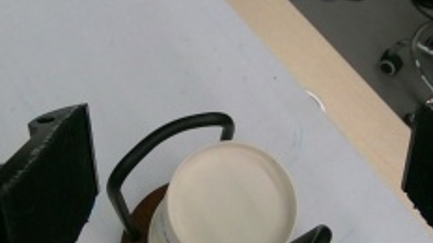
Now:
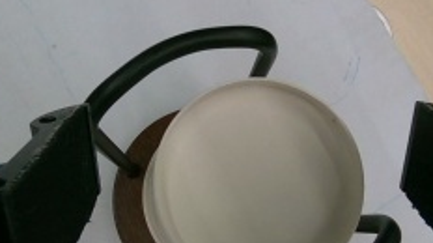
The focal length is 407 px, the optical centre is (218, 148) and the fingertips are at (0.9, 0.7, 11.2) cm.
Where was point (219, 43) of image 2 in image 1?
[193, 125]
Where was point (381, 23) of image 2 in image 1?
[316, 102]
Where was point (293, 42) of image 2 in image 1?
[249, 122]
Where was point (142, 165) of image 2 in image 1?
[142, 230]
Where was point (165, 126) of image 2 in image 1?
[158, 195]
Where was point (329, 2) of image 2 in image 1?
[272, 91]
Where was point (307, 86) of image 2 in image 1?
[261, 147]
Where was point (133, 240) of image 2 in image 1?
out of view
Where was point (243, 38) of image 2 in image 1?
[210, 120]
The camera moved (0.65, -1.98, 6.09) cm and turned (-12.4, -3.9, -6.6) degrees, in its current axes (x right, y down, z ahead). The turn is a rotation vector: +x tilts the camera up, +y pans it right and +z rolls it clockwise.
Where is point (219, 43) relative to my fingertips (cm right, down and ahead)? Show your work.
In image 1: (193, 125)
Lens distortion: small, but there's too little parallax to triangulate reliably
Estimated depth ~ 12.0 cm
Right of the camera = (x - centre x) * depth / focal length = (219 - 218) * 12.0 / 407 = 0.0 cm
Down from the camera = (y - centre y) * depth / focal length = (43 - 148) * 12.0 / 407 = -3.1 cm
Offset = (right, down, depth) - fingertips = (0.0, -3.1, 12.0) - (0.9, 0.7, 11.2) = (-0.9, -3.8, 0.8) cm
Is that point where the fingertips would close? no
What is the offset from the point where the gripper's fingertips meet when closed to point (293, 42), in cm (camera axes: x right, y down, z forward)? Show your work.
In image 1: (249, 122)
Lens distortion: small
With the camera's turn undone = (249, 122) rotated by (12.4, 3.9, 6.6) degrees = (287, 36)
Parallax in x = 287 - 293 = -6 px, too small to triangulate
Estimated depth ~ 26.2 cm
Right of the camera = (x - centre x) * depth / focal length = (293 - 218) * 26.2 / 407 = 4.8 cm
Down from the camera = (y - centre y) * depth / focal length = (42 - 148) * 26.2 / 407 = -6.8 cm
Offset = (right, down, depth) - fingertips = (4.8, -6.8, 26.2) - (0.9, 0.7, 11.2) = (3.9, -7.5, 15.0) cm
Is that point where the fingertips would close? no
